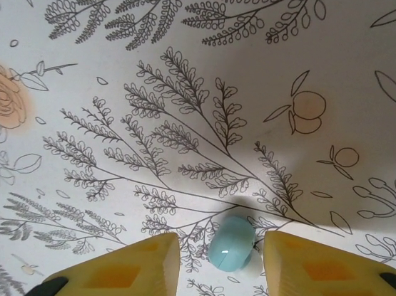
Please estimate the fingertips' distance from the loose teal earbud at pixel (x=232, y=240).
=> 0.3 in
